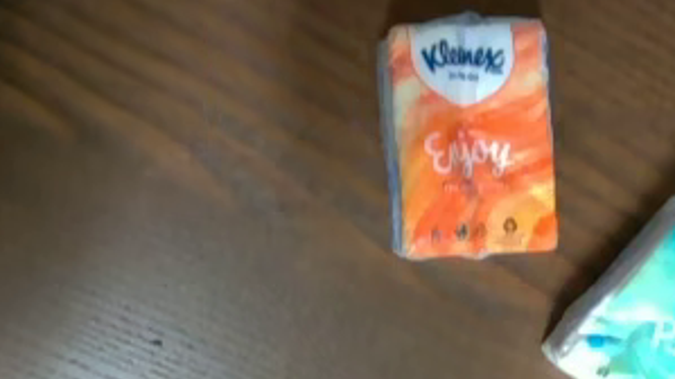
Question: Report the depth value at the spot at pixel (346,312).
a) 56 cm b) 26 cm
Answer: b) 26 cm

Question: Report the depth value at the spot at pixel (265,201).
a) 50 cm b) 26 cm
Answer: b) 26 cm

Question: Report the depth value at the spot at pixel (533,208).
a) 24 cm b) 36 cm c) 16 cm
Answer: a) 24 cm

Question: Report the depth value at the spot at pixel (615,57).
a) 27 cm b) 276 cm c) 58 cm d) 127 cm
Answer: a) 27 cm

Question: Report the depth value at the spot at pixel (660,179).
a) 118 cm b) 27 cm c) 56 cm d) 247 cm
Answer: b) 27 cm

